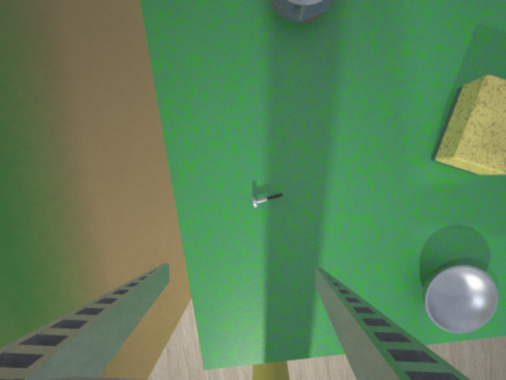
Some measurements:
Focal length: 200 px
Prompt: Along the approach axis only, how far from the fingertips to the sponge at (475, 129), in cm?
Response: roughly 12.6 cm

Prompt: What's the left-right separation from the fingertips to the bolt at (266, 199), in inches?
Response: right 0.8 in

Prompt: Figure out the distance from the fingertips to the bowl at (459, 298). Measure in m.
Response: roughly 0.353 m

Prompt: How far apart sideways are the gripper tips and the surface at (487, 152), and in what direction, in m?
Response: right 0.283 m

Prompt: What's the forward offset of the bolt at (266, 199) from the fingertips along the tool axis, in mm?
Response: roughly 150 mm

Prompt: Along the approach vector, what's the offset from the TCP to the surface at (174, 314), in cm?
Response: roughly 27.8 cm

